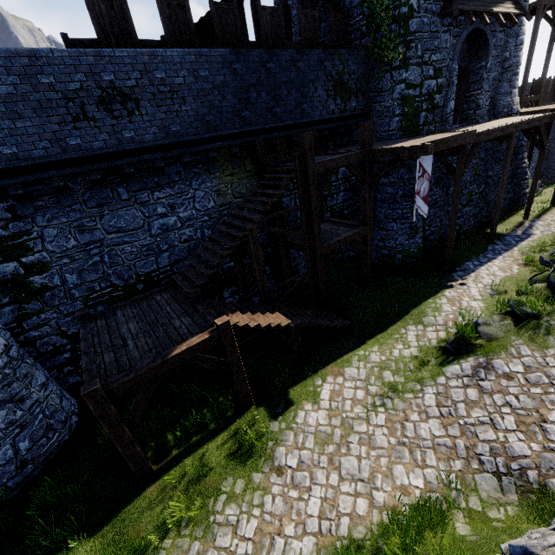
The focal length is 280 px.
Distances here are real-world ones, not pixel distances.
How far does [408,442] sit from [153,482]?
629cm

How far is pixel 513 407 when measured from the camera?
659cm

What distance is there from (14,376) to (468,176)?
70.6 ft

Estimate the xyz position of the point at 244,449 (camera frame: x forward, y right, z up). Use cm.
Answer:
(735, -88, -456)

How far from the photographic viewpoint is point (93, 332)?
7.84 meters

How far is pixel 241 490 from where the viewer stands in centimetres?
653

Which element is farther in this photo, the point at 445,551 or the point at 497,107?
the point at 497,107

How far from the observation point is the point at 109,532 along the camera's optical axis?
6203mm

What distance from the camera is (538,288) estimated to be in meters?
9.17

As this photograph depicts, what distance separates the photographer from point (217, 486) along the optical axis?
263 inches

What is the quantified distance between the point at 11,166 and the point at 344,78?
518 inches

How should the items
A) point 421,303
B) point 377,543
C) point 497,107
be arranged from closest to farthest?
point 377,543
point 421,303
point 497,107

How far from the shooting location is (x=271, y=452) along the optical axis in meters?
7.09

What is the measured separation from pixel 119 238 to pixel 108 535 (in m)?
8.22

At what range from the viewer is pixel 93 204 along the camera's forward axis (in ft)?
29.9

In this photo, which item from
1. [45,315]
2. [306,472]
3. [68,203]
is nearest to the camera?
[306,472]

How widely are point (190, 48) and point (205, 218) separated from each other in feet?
19.5

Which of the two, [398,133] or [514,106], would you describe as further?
[514,106]

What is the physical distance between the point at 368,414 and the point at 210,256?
261 inches

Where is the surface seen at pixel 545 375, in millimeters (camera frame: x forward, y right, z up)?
(6848, 6602, -2429)

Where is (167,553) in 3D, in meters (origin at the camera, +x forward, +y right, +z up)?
(5.81, -2.30, -5.79)

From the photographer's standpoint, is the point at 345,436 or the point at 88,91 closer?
the point at 345,436

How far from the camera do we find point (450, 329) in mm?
9742
